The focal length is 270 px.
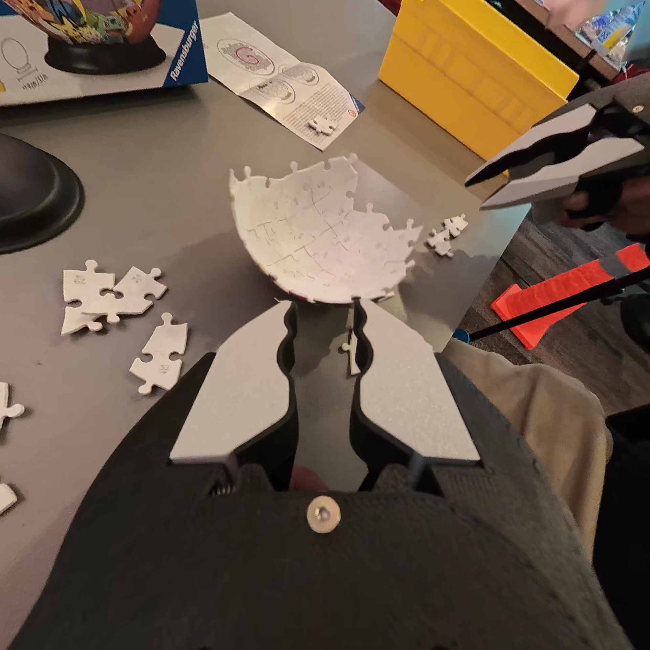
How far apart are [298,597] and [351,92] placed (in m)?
0.50

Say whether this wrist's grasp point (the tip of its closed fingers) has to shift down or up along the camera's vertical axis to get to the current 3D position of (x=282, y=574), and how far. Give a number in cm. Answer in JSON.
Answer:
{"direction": "down", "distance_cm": 4.9}

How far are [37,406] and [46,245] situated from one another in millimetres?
94

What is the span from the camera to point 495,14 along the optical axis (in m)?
0.44

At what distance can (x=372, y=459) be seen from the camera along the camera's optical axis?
0.07 meters

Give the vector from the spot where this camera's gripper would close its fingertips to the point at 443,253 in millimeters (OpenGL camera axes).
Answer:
(124, 65, -142)

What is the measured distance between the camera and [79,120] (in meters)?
0.20

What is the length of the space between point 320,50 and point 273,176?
0.31m

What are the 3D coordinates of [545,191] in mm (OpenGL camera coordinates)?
(175, 106, -217)

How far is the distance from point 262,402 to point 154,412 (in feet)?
0.09

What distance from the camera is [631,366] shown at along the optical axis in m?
1.66

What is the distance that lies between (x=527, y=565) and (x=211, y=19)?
528mm

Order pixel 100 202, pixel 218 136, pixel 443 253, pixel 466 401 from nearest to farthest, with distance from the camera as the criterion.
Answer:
pixel 466 401, pixel 100 202, pixel 218 136, pixel 443 253

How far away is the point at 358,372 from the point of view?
19.1cm

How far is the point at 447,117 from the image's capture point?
1.372 feet

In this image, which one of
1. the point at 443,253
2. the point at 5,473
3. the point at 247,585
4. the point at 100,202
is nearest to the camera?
the point at 247,585

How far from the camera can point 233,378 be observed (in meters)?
0.08

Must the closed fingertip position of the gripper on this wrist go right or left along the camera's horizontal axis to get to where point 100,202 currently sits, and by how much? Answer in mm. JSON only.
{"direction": "left", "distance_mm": 150}

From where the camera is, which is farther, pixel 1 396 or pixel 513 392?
pixel 513 392

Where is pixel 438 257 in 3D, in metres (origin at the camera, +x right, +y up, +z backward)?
(0.119, 0.071, -0.286)

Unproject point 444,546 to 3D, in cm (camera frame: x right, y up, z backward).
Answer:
(2.0, -3.6, -4.5)

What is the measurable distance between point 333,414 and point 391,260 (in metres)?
0.11

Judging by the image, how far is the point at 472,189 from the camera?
1.243 feet

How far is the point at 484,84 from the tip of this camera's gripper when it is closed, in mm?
445

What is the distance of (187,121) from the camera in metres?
0.24

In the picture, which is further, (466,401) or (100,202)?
(100,202)

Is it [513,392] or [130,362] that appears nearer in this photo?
[130,362]
